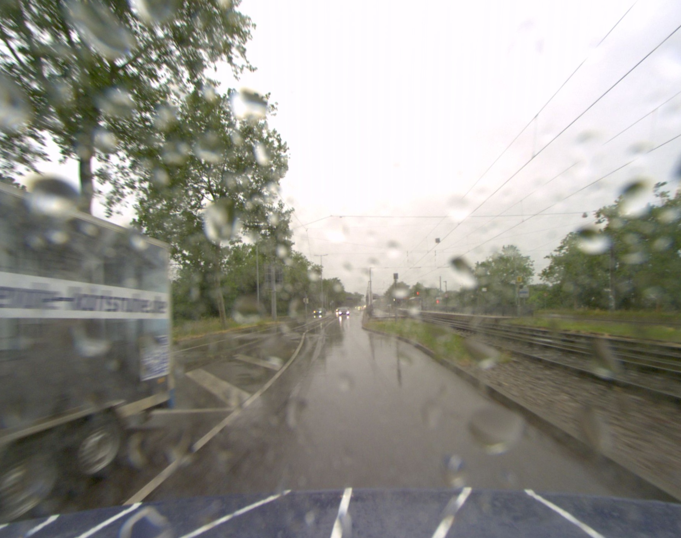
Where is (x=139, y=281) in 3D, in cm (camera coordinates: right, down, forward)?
(-245, 18, 438)

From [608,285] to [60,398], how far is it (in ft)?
186

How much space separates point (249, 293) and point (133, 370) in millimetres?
66174

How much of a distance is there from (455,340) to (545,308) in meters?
48.2

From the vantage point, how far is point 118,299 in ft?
13.2

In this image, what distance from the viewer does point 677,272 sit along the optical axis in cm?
3076

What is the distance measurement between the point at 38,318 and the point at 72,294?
1.44ft

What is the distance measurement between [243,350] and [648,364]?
1317 cm

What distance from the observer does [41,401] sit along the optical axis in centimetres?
295

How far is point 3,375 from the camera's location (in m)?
2.70

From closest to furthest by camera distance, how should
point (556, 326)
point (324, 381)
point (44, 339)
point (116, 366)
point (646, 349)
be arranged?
point (44, 339) < point (116, 366) < point (324, 381) < point (646, 349) < point (556, 326)

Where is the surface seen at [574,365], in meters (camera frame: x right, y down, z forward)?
(5.84, 2.41, 8.40)

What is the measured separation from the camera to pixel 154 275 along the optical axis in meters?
4.69

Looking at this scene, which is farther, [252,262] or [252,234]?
[252,262]

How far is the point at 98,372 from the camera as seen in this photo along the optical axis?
11.8ft

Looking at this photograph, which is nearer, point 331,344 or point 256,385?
point 256,385

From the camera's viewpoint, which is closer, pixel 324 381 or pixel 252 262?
pixel 324 381

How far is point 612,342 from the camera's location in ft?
39.0

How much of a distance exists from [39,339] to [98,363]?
2.32 ft

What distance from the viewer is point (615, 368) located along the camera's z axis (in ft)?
24.5

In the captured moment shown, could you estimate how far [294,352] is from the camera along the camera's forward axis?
1349 centimetres

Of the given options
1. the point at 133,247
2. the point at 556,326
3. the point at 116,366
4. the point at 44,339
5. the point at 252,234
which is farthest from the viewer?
the point at 252,234

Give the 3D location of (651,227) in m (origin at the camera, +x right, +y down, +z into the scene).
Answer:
(28.85, -3.73, 32.66)
